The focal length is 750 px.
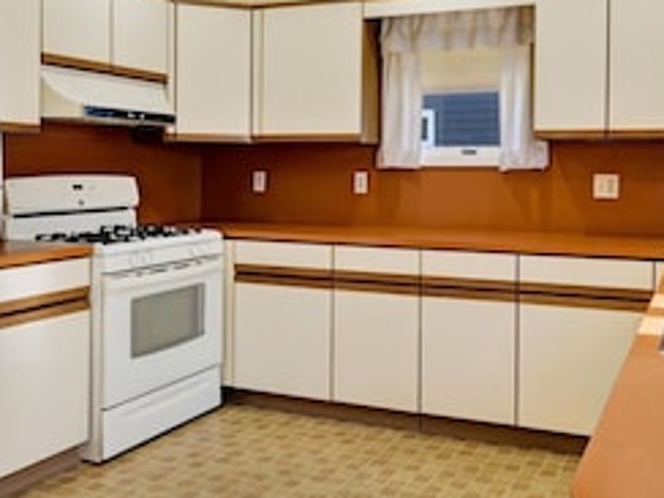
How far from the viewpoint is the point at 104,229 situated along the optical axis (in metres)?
3.62

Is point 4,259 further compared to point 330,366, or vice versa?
point 330,366

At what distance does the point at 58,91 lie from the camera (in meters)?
3.21

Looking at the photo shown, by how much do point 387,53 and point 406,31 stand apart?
153 mm

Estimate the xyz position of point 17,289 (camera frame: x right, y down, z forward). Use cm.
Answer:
(-106, 12, 282)

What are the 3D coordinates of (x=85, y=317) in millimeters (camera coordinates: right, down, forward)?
(-921, 242, 3109)

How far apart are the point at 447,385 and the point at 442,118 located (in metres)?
1.39

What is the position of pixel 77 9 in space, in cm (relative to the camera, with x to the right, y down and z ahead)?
(-107, -104, 331)

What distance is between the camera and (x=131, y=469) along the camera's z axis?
312 centimetres

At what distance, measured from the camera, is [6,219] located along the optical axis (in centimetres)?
328

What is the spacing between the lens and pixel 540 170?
11.6 ft

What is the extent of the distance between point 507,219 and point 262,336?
4.29 feet

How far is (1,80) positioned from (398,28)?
1.80 metres

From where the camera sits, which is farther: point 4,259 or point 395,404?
point 395,404

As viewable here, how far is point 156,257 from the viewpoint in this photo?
3.32m

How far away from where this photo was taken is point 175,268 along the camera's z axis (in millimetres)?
3433

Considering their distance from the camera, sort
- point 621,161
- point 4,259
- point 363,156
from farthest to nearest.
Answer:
point 363,156 → point 621,161 → point 4,259

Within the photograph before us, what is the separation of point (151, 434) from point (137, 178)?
1.38m

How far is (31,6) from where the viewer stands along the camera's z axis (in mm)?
3105

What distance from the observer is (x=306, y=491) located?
285 centimetres

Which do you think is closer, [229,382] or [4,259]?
[4,259]

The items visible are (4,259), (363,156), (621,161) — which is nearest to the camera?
(4,259)

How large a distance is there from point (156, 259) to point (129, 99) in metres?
0.80
